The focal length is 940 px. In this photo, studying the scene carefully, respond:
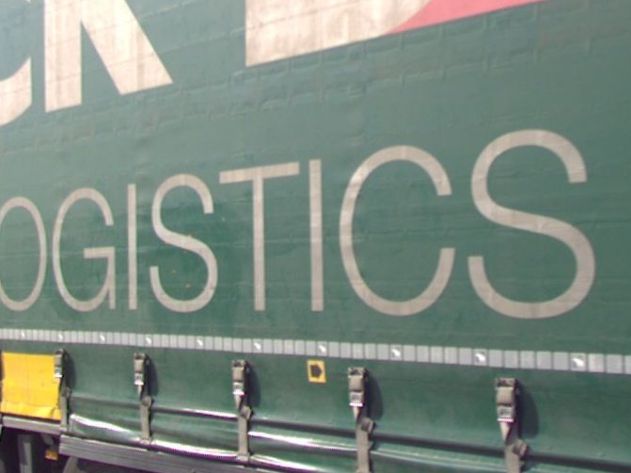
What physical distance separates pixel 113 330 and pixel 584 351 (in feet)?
7.08

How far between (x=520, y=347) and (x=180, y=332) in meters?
1.50

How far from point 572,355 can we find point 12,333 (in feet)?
9.55

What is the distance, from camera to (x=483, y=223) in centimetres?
294

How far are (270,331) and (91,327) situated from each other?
1.21 m

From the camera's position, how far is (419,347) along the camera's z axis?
117 inches

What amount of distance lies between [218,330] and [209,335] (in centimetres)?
4

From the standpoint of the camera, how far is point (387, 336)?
9.96 feet

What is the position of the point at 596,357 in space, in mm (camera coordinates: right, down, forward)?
(775, 327, 2587)

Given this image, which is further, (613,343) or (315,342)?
(315,342)

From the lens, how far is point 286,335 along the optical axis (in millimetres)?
3300

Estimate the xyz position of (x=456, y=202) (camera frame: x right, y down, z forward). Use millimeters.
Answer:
(444, -100, 2985)

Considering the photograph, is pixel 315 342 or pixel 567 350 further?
pixel 315 342

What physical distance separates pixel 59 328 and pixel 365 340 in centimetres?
183

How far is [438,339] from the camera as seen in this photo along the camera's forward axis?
9.54 feet

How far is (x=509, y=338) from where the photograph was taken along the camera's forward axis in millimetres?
2778

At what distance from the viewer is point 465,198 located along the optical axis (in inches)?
117

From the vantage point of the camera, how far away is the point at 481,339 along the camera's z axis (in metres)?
2.84

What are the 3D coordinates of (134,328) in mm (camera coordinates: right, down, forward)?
(-776, 389, 4007)

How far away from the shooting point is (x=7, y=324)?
182 inches
